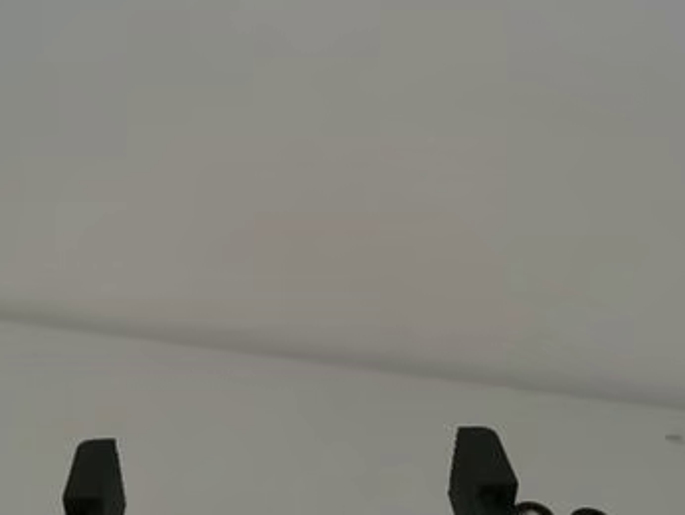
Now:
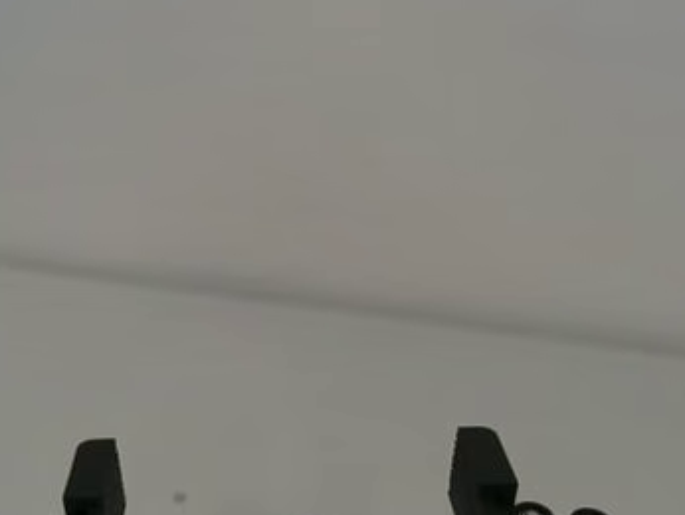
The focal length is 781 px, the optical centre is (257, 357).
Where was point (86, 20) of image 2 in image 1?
[102, 99]
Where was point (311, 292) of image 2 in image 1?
[307, 344]
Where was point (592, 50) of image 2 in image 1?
[553, 120]
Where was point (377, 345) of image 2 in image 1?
[367, 392]
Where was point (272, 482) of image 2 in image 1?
[263, 511]
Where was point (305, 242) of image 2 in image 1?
[301, 298]
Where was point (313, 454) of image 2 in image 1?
[303, 487]
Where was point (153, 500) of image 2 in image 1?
out of view
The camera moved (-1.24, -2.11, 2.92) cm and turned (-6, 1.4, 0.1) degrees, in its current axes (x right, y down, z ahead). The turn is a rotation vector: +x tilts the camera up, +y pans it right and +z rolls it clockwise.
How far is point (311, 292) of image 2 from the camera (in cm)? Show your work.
In image 1: (307, 344)
Lens distortion: small
Corrected for the turn = (307, 344) rotated by (6, -1.4, -0.1) degrees = (288, 262)
Parallax in y = 262 - 292 = -30 px
Pixels from centre = 262 - 357 = -95 px
Depth = (focal length * move down - pixels from centre * move ahead) / parallax = (781 * (-2.11) - (-95) * 2.92) / (-30) = (-1647.91 - (-277.4)) / (-30) = -1370.51 / (-30) = 45.7 cm
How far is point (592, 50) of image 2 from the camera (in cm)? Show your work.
In image 1: (553, 120)
Lens distortion: small
Corrected for the turn = (553, 120) rotated by (6, -1.4, -0.1) degrees = (542, 30)
Parallax in x = 542 - 592 = -50 px
Pixels from centre = 542 - 257 = 285 px
Depth = (focal length * move right - pixels from centre * move ahead) / parallax = (781 * (-1.24) - 285 * 2.92) / (-50) = (-968.44 - 832.2) / (-50) = -1800.64 / (-50) = 36.0 cm
